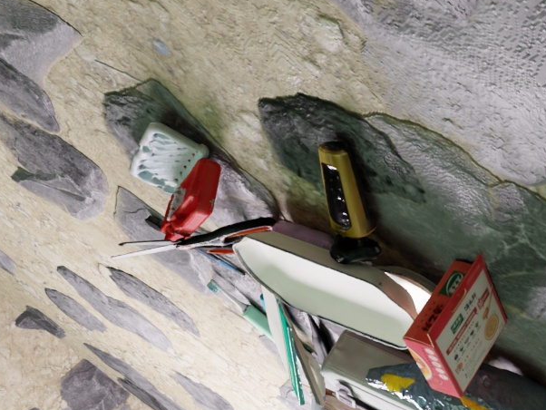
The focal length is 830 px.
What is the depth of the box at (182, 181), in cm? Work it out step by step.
Edges: (167, 126), (167, 241)
Real size across the line of sight ≈ 14.9 cm
Size in the image = 241 - 126 = 115 px
Distance = focal length · real size / size in the image = 830 · 14.9 / 115 = 107.5 cm
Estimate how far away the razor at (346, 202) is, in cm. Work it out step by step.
Edges: (320, 144), (360, 263)
Real size across the line of sight ≈ 13.4 cm
Size in the image = √((360 - 320)² + (263 - 144)²) = 126 px
Distance = focal length · real size / size in the image = 830 · 13.4 / 126 = 88.3 cm
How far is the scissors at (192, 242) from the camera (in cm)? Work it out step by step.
Edges: (112, 256), (273, 226)
Real size across the line of sight ≈ 21.8 cm
Size in the image = √((273 - 112)² + (256 - 226)²) = 164 px
Distance = focal length · real size / size in the image = 830 · 21.8 / 164 = 110.3 cm
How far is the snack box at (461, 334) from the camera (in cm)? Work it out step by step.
Edges: (489, 272), (423, 376)
Real size across the line of sight ≈ 13.4 cm
Size in the image = √((489 - 423)² + (376 - 272)²) = 123 px
Distance = focal length · real size / size in the image = 830 · 13.4 / 123 = 90.4 cm
